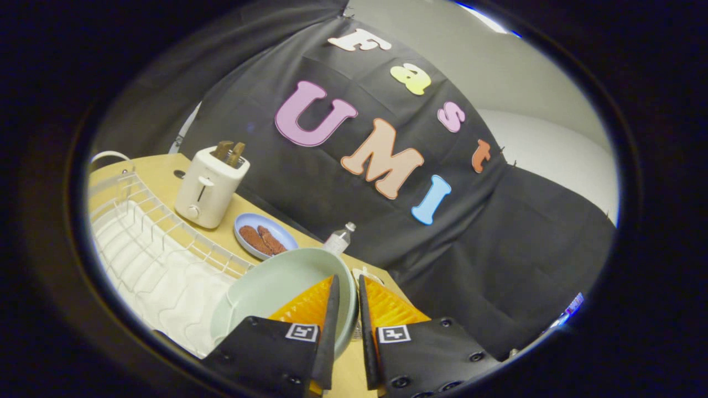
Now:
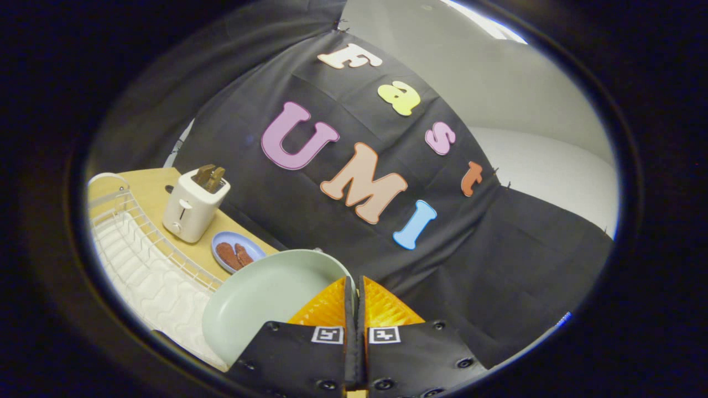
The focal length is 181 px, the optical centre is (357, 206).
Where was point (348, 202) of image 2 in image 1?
[368, 177]
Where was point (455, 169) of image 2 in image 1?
[466, 147]
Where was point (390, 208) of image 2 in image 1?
[408, 183]
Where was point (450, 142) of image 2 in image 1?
[460, 121]
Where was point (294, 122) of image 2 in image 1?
[310, 100]
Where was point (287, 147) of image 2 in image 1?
[303, 125]
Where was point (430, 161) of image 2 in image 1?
[443, 137]
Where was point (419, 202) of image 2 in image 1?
[435, 177]
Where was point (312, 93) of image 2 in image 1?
[326, 73]
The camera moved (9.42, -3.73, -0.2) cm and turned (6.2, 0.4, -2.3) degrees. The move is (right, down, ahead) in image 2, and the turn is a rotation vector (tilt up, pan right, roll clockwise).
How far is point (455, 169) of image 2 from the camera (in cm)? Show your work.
Same point in image 1: (466, 147)
Lens distortion: too large to triangulate
Depth ≈ 105.5 cm
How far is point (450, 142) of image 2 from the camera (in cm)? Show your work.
Same point in image 1: (460, 121)
Lens distortion: too large to triangulate
Depth ≈ 101.0 cm
